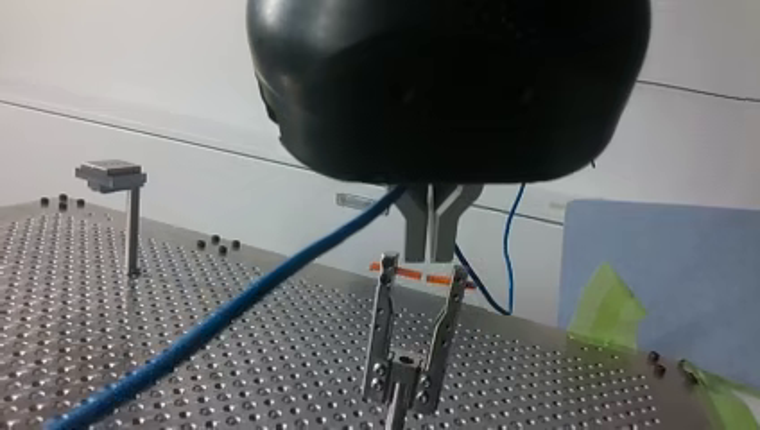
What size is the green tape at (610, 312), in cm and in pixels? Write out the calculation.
True span ≈ 7.3 cm
Opposite edges: (599, 344), (624, 283)
Span in pixels = √((624 - 599)² + (344 - 283)²) = 66 px
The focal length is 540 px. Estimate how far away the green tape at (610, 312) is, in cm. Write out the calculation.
Distance from the camera = focal length × true span / span in pixels = 540 × 7.3 / 66 = 59.7 cm
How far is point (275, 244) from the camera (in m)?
1.210
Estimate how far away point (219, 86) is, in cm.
143.6
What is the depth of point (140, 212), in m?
1.291
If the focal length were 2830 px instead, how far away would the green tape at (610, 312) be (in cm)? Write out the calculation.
Distance from the camera = focal length × true span / span in pixels = 2830 × 7.3 / 66 = 313.0 cm
